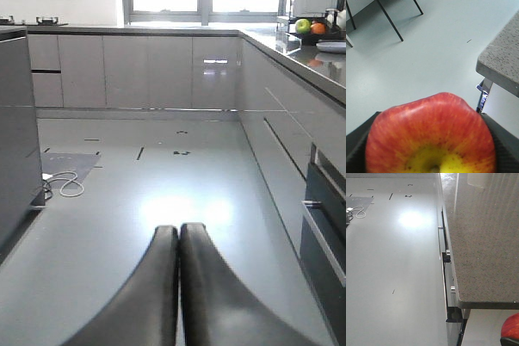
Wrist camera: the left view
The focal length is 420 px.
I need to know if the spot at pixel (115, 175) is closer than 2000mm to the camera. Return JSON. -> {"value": false}
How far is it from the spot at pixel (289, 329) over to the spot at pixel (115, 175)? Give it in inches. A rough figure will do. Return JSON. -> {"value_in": 100}
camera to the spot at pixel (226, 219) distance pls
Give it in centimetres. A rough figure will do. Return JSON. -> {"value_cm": 206}
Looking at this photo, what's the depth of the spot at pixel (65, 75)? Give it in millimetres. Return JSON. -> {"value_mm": 3669}
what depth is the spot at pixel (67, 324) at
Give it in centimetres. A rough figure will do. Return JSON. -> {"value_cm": 140}
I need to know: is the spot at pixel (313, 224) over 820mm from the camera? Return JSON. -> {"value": true}
